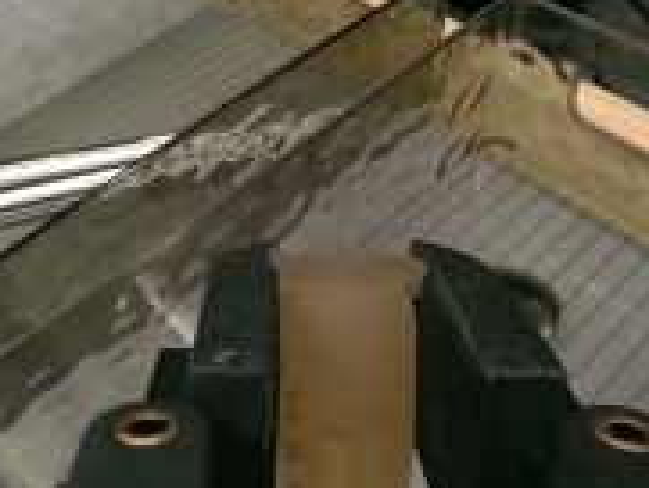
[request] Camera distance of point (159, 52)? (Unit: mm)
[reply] about 420 mm
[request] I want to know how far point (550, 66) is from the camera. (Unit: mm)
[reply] about 321 mm
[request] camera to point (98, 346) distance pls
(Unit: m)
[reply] about 0.238 m
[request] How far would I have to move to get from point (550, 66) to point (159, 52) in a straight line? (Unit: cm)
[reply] about 20.9 cm
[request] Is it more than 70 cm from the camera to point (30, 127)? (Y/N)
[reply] N
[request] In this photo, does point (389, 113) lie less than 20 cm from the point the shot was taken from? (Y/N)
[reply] N
